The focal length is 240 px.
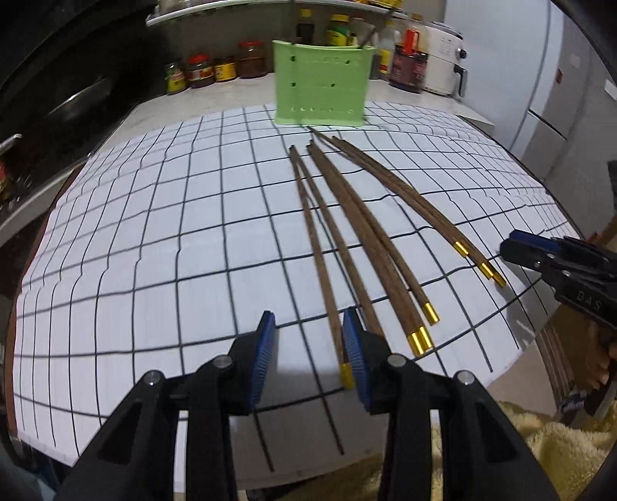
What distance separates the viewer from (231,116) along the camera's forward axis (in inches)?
13.56

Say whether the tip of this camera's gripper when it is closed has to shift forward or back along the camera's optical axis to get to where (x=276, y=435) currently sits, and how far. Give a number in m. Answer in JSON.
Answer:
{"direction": "back", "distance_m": 0.027}

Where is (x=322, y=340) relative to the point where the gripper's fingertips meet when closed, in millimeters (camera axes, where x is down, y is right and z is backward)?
(14, 9, -8)

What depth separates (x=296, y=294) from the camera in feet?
0.51

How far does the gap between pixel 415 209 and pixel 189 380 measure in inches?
8.75

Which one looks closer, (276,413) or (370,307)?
(276,413)

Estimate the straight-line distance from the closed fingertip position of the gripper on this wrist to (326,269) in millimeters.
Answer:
48

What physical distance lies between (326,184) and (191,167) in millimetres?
159

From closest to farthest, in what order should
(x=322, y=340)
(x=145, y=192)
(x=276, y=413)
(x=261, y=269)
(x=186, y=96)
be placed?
(x=276, y=413), (x=322, y=340), (x=261, y=269), (x=145, y=192), (x=186, y=96)

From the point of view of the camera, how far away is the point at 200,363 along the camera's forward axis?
12.4 centimetres

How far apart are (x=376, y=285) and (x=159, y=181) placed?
25.5cm

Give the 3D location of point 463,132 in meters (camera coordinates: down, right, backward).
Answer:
(-0.273, 0.332, -0.373)

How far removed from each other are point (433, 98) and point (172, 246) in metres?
0.85

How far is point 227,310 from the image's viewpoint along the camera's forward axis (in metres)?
0.14

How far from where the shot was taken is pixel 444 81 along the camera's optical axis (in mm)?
568

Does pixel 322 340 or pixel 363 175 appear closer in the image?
pixel 322 340

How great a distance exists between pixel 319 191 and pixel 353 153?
89mm

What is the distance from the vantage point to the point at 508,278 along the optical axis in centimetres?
16.8

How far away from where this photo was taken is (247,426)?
0.10 m

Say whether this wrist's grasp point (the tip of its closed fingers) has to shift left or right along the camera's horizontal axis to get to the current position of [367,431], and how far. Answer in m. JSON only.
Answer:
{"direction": "right", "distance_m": 0.034}

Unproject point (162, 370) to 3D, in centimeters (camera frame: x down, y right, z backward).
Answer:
(6.9, -9.2, -11.7)

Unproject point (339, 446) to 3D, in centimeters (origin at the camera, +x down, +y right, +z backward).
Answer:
(10.3, 1.8, -10.0)

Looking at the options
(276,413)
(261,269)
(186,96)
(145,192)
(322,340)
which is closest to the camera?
(276,413)

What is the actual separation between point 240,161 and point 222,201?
73mm

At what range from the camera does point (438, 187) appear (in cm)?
23.8

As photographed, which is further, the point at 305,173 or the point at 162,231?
the point at 305,173

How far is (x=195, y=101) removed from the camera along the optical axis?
0.44 metres
